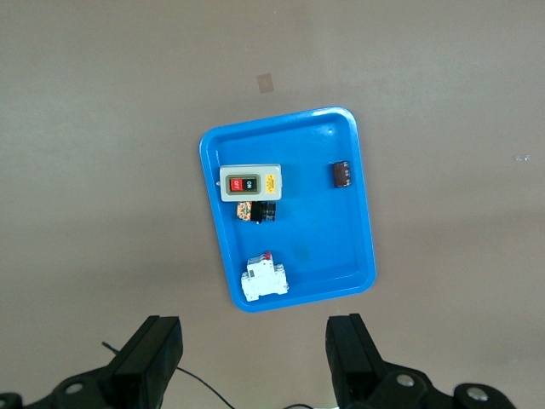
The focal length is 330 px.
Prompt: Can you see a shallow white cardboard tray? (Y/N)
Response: N

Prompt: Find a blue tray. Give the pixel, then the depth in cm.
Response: (358, 231), 59.0cm

